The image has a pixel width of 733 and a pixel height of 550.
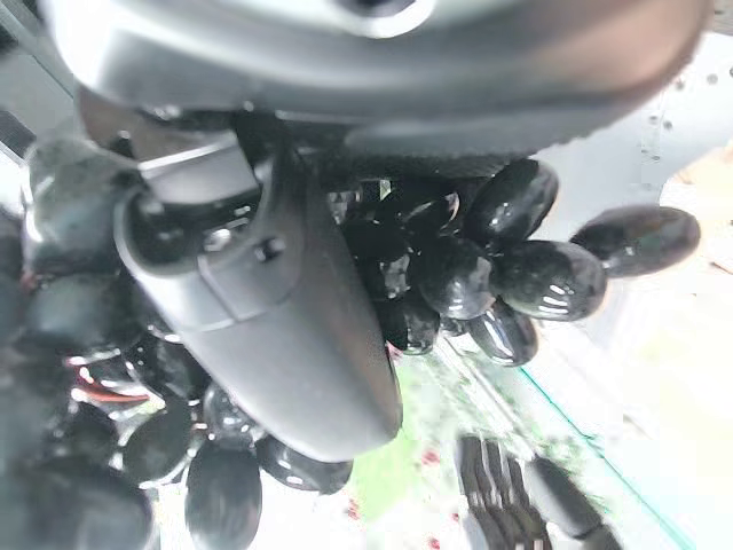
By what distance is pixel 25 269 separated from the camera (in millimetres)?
64

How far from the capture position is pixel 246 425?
0.075 meters

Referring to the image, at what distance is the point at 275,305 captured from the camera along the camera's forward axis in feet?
0.158

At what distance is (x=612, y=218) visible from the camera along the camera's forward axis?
86 millimetres

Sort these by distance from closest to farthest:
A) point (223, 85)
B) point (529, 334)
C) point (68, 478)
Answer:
point (223, 85)
point (68, 478)
point (529, 334)

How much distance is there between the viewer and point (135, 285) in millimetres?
66

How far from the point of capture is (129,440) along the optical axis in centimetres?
7.5

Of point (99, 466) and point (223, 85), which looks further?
point (99, 466)

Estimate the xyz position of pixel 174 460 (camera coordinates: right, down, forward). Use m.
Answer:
(-0.043, 0.039, 0.078)

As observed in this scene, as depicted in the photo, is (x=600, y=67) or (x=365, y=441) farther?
(x=365, y=441)

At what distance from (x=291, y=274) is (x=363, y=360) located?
0.085 feet

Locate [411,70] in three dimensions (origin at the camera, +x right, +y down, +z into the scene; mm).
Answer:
(7, -30, 49)

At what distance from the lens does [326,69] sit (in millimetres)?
46

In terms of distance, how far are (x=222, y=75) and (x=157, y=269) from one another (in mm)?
24

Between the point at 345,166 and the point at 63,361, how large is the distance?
63 millimetres

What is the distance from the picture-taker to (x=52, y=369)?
0.062 meters

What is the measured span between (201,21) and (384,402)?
69 mm
